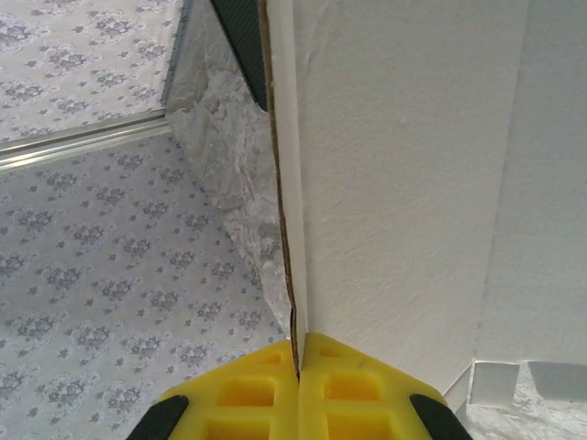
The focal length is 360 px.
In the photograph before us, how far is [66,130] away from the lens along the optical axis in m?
0.67

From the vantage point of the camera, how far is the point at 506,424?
1.227 feet

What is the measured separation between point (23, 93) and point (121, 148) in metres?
0.21

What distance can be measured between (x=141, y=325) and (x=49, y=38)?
0.47 meters

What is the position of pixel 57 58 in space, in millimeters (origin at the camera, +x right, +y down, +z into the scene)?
(-348, -238, 519)

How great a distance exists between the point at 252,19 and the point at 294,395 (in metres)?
0.35

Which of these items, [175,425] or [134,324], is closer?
[175,425]

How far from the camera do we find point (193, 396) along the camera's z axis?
64mm

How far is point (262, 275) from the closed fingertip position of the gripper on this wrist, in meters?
0.60

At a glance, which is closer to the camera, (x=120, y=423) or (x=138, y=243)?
(x=120, y=423)

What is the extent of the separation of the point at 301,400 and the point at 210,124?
60.2cm

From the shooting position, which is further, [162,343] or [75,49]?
[162,343]

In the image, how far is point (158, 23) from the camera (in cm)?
55.4

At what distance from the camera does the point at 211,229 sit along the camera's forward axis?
766mm

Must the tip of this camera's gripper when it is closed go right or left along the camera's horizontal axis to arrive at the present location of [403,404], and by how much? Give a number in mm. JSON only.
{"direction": "right", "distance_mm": 17}

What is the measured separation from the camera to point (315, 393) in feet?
0.21

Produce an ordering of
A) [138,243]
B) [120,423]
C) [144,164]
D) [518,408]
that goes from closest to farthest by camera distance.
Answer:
[518,408] < [120,423] < [138,243] < [144,164]

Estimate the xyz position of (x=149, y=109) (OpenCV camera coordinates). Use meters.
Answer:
(-0.308, -0.234, 0.752)

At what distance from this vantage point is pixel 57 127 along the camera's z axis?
2.150ft

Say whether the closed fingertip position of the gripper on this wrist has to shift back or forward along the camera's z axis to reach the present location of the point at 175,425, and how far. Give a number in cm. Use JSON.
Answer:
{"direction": "back", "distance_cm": 3.7}

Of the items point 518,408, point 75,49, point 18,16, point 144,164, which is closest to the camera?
point 518,408

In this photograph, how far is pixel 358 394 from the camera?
73mm

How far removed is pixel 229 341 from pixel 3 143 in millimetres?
538

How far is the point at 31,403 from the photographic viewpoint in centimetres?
54.5

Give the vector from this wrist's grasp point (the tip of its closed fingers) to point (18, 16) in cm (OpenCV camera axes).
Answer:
(-34.0, -28.7, 34.4)

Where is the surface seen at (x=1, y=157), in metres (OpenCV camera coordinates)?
(-0.513, -0.111, 0.619)

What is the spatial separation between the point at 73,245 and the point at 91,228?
4.2 centimetres
